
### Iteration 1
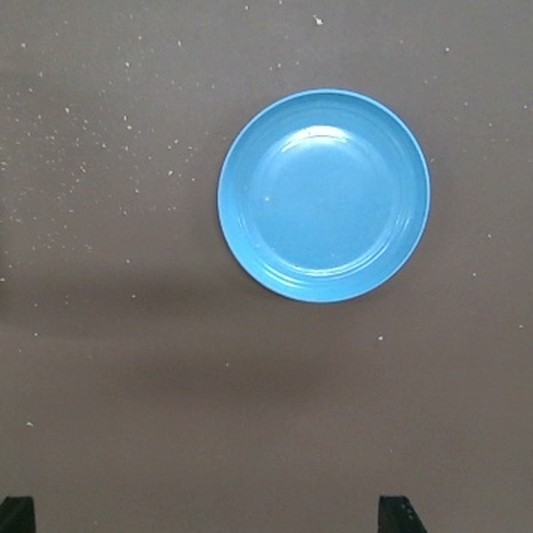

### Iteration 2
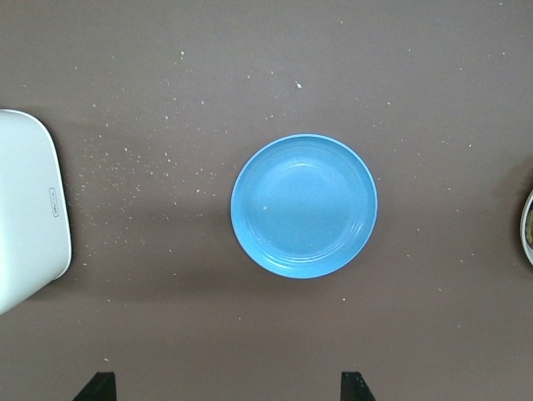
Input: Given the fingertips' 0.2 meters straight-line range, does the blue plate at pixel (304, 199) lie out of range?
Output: Yes
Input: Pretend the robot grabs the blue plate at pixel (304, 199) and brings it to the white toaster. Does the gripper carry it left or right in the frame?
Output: Left
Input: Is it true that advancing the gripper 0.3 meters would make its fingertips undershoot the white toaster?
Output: No
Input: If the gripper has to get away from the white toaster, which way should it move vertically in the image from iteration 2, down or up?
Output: Down
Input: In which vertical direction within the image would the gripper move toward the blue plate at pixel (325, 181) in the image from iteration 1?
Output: Up
